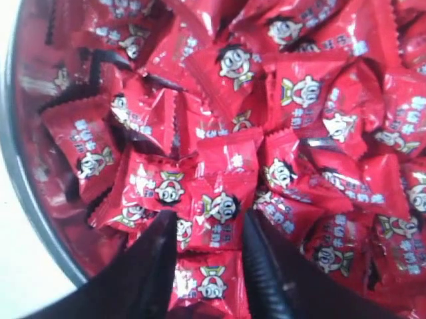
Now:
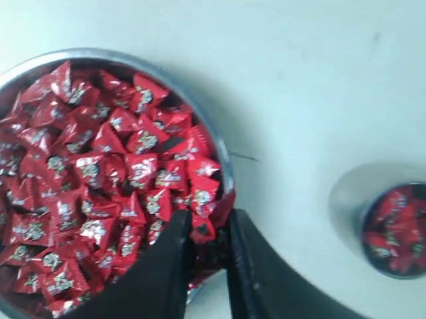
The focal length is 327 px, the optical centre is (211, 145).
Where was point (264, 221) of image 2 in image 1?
out of view
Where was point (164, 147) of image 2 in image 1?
out of view
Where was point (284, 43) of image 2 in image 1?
out of view
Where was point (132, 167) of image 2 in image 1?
[401, 101]
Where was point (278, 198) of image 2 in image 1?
out of view
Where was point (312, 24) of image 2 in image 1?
out of view
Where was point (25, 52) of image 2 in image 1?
out of view
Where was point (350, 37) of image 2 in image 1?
out of view
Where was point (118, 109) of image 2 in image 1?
out of view
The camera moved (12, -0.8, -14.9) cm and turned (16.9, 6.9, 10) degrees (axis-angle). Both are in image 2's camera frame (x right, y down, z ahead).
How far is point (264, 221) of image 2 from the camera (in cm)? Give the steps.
Same point in image 1: out of view, so can't triangulate
Depth ≈ 29.5 cm
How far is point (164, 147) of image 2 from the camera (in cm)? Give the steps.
Same point in image 1: out of view, so can't triangulate
Depth ≈ 28.3 cm
